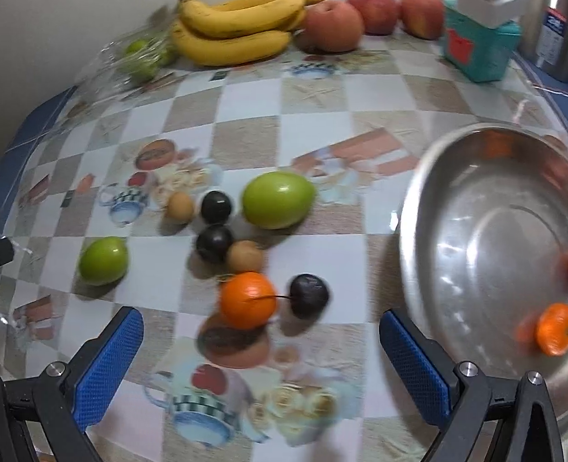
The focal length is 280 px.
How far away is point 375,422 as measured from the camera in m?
0.138

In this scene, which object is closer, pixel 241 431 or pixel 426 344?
pixel 426 344

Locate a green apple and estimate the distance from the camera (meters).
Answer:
(102,260), 0.186 meters

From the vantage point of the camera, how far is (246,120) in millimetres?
258

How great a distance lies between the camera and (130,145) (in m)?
0.281

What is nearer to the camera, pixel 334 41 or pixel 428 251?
pixel 428 251

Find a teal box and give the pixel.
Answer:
(480, 42)

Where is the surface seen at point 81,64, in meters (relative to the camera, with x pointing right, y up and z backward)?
(-0.426, 0.362, -0.407)

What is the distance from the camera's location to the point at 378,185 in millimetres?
206

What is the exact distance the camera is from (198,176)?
0.241 metres

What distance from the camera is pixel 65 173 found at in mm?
292

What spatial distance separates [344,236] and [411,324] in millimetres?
106

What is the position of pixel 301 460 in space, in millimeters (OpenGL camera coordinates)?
(15, -145, -134)

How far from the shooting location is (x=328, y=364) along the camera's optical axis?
0.160 meters

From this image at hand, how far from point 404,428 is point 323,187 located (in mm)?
182

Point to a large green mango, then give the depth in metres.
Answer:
[278,200], 0.179 metres

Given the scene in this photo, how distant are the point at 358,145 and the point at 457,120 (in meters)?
0.112

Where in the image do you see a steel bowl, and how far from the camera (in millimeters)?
[462, 170], 187 millimeters

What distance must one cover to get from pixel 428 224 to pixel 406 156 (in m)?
0.069

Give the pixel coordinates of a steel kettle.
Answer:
(558, 19)

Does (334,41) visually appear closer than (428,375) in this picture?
No

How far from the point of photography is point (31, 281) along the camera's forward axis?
0.751ft
